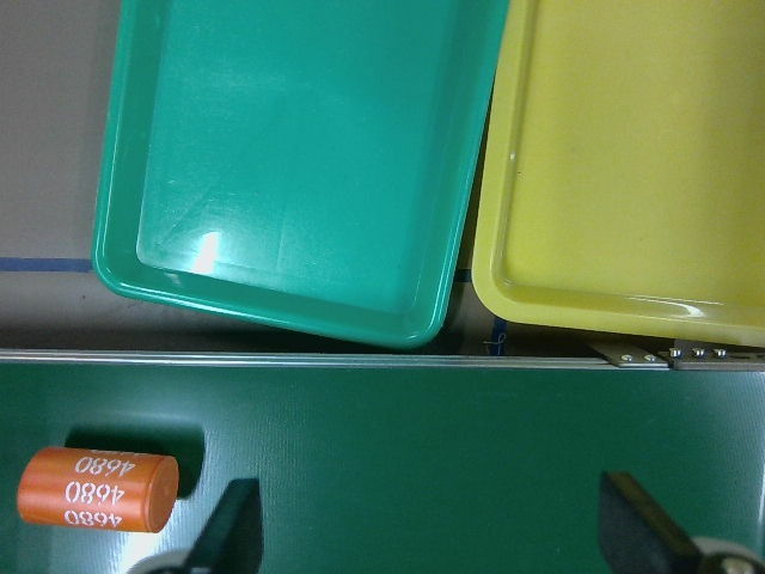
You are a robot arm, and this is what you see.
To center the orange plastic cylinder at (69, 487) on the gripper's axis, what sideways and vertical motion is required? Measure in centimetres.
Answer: left: 19.8; down: 7.8
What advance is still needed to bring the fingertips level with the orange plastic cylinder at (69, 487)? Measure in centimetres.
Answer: 15.8
